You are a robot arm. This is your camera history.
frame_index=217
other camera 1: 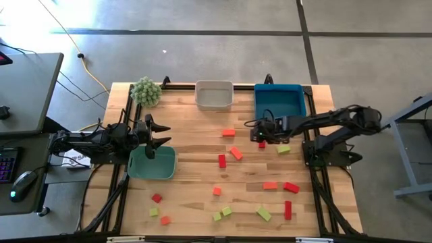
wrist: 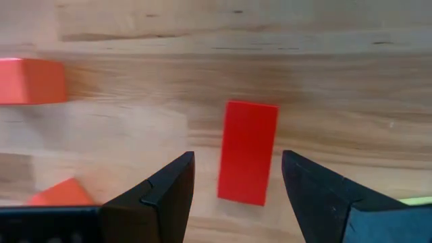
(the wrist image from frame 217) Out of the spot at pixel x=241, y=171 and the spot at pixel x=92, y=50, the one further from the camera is the spot at pixel x=92, y=50.
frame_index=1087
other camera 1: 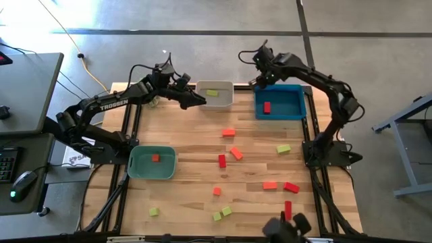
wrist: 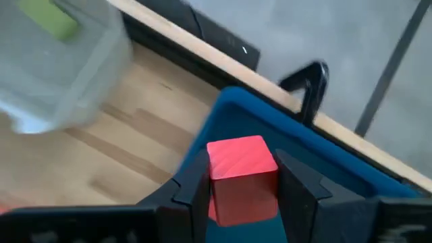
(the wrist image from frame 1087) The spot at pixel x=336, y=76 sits 124.0 cm from the camera.
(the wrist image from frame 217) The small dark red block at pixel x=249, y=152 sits 12.5 cm from the camera.
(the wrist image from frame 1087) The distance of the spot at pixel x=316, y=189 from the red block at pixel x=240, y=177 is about 3.1 cm.
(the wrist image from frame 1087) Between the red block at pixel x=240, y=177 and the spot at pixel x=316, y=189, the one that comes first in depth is the spot at pixel x=316, y=189.
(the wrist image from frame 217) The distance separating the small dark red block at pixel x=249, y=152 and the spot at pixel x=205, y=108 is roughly 4.2 cm.
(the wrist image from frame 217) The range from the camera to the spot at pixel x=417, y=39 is 11.6 cm.
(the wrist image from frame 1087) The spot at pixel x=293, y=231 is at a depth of 7.7 cm.
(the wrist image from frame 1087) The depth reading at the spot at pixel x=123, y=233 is 3.6 cm.
